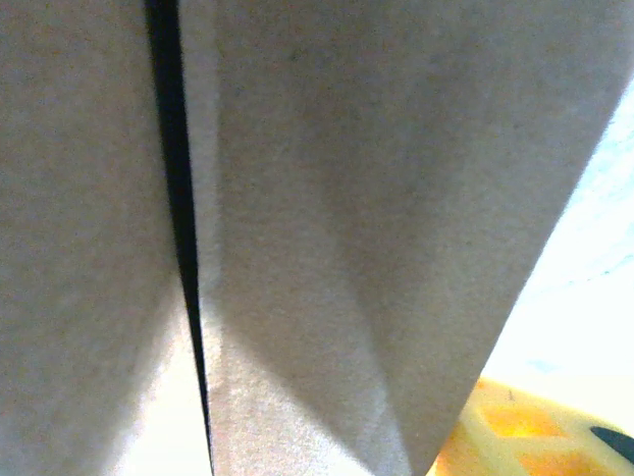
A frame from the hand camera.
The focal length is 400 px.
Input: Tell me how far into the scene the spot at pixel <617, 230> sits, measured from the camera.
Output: 16.6 centimetres
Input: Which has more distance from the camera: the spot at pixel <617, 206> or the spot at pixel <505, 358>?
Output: the spot at pixel <505, 358>
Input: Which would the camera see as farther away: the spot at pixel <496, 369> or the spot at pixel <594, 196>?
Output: the spot at pixel <496, 369>
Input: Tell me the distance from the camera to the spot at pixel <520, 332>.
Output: 20.6 centimetres
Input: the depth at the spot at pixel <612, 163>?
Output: 15.5 centimetres
